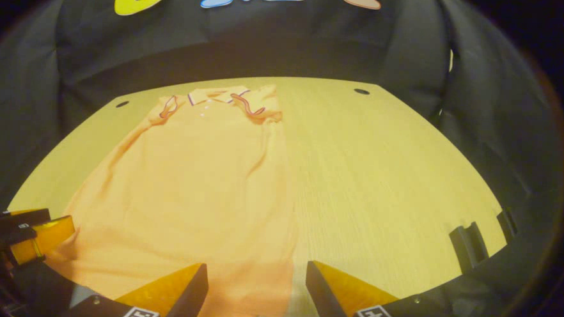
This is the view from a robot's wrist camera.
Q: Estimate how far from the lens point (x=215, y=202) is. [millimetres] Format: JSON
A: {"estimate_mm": 236}
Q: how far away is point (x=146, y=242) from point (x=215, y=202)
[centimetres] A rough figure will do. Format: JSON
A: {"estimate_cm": 10}
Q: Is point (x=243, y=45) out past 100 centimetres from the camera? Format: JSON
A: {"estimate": false}
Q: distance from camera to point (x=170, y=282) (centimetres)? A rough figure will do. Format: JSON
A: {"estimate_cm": 9}
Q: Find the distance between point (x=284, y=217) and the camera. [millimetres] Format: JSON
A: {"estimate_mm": 225}
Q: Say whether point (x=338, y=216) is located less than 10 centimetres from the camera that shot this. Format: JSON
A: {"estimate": false}
